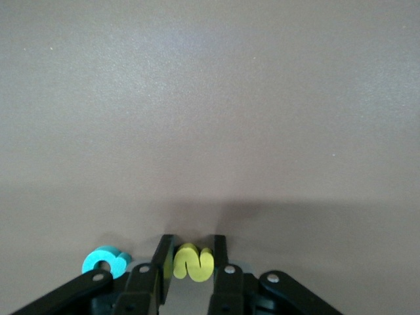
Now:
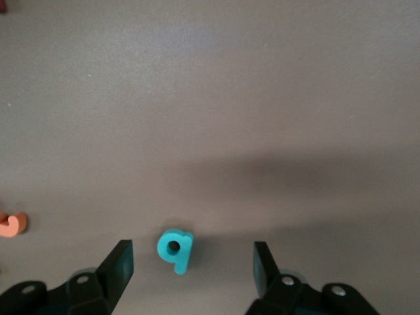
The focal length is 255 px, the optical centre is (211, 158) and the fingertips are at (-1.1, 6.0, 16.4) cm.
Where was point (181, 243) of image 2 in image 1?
[112, 265]
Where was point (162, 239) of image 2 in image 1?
[91, 255]
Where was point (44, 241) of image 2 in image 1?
out of view
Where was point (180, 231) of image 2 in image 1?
[115, 250]
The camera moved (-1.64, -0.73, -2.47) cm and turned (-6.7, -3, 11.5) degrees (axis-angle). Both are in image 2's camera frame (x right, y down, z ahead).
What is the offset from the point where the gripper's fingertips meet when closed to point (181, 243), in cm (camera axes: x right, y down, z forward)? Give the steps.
Match in image 1: (112, 265)
Lens distortion: small
With the camera's turn undone = (112, 265) rotated by (6.7, 3, -11.5) degrees = (150, 245)
Disparity in x = 150 - 181 = -31 px
Pixels from centre = 150 - 211 = -61 px
Depth = (focal length × move right - pixels from centre × move ahead) / disparity = (255 × (-1.64) - (-61) × (-2.47)) / (-31) = (-418.2 - 150.67) / (-31) = -568.87 / (-31) = 18.4 cm
Right of the camera = (x - centre x) × depth / focal length = (181 - 211) × 18.4 / 255 = -2.2 cm
Down from the camera = (y - centre y) × depth / focal length = (243 - 158) × 18.4 / 255 = 6.1 cm
Offset = (right, down, depth) - fingertips = (-2.2, 6.1, 18.4) - (-1.1, 6.0, 16.4) = (-1.1, 0.1, 2.0) cm
Between the fingers? no
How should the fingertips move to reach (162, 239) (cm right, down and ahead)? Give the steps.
Match in image 1: (91, 255)
Lens distortion: small
With the camera's turn undone = (91, 255) rotated by (6.7, 3, -11.5) degrees = (129, 240)
Disparity in x = 129 - 162 = -33 px
Pixels from centre = 129 - 211 = -82 px
Depth = (focal length × move right - pixels from centre × move ahead) / disparity = (255 × (-1.64) - (-82) × (-2.47)) / (-33) = (-418.2 - 202.54) / (-33) = -620.74 / (-33) = 18.8 cm
Right of the camera = (x - centre x) × depth / focal length = (162 - 211) × 18.8 / 255 = -3.6 cm
Down from the camera = (y - centre y) × depth / focal length = (239 - 158) × 18.8 / 255 = 6.0 cm
Offset = (right, down, depth) - fingertips = (-3.6, 6.0, 18.8) - (-1.1, 6.0, 16.4) = (-2.5, 0.0, 2.4) cm
Between the fingers? no
